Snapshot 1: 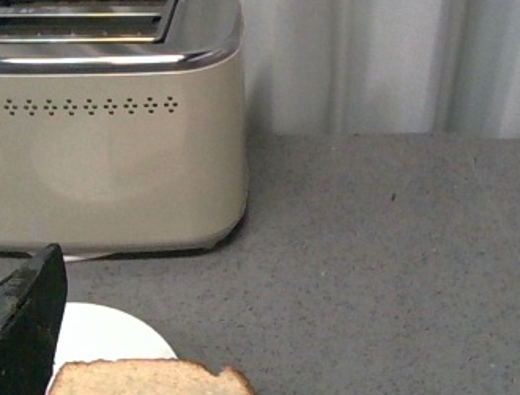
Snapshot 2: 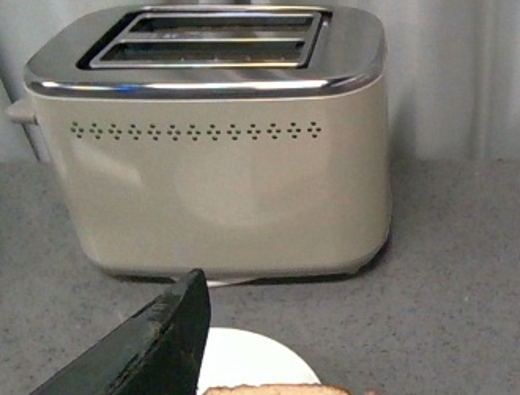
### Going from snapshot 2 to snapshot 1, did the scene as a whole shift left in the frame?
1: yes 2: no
1

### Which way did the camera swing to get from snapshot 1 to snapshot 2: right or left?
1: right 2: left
2

